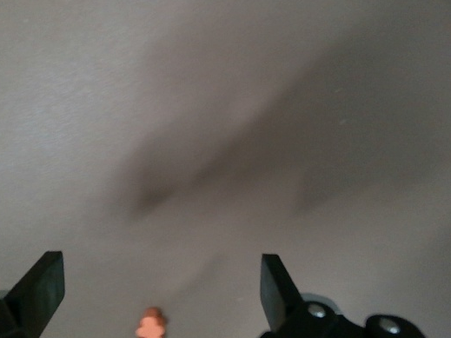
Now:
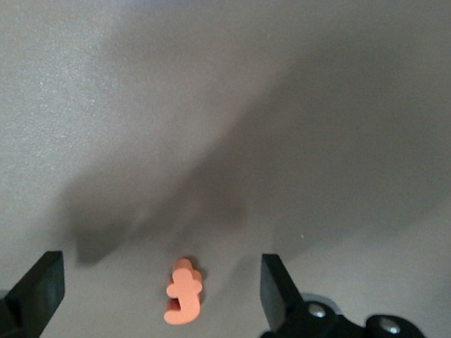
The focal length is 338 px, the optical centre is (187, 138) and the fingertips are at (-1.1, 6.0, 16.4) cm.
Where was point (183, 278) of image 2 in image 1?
[150, 324]
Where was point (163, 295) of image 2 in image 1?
[135, 332]
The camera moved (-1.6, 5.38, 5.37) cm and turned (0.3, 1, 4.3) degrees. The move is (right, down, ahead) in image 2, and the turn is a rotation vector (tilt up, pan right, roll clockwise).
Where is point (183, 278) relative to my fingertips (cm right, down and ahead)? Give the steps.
Match in image 1: (150, 324)
Lens distortion: small
Corrected for the turn = (150, 324) rotated by (-0.3, -1, -4.3) degrees = (158, 329)
Shift in y = 329 - 278 = 51 px
Pixels from centre = 329 - 138 = 191 px
Depth = (focal length · move down - pixels from centre · move ahead) / shift = (338 · 5.38 - 191 · 5.37) / 51 = (1818.44 - 1025.67) / 51 = 792.77 / 51 = 15.5 cm
Right of the camera = (x - centre x) · depth / focal length = (183 - 187) · 15.5 / 338 = -0.2 cm
Down from the camera = (y - centre y) · depth / focal length = (278 - 138) · 15.5 / 338 = 6.4 cm
From the fingertips = (right, down, depth) - fingertips = (-0.2, 6.4, 15.5) - (-1.1, 6.0, 16.4) = (0.9, 0.4, -0.9) cm
Is that point where the fingertips would close? yes
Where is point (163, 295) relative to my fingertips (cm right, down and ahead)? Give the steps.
Match in image 1: (135, 332)
Lens distortion: small
Corrected for the turn = (135, 332) rotated by (-0.3, -1, -4.3) degrees = (144, 338)
Shift in y = 338 - 295 = 43 px
Pixels from centre = 338 - 138 = 200 px
Depth = (focal length · move down - pixels from centre · move ahead) / shift = (338 · 5.38 - 200 · 5.37) / 43 = (1818.44 - 1074) / 43 = 744.44 / 43 = 17.3 cm
Right of the camera = (x - centre x) · depth / focal length = (163 - 187) · 17.3 / 338 = -1.2 cm
Down from the camera = (y - centre y) · depth / focal length = (295 - 138) · 17.3 / 338 = 8.0 cm
From the fingertips = (right, down, depth) - fingertips = (-1.2, 8.0, 17.3) - (-1.1, 6.0, 16.4) = (-0.1, 2.0, 0.9) cm
Is that point where the fingertips would close? no
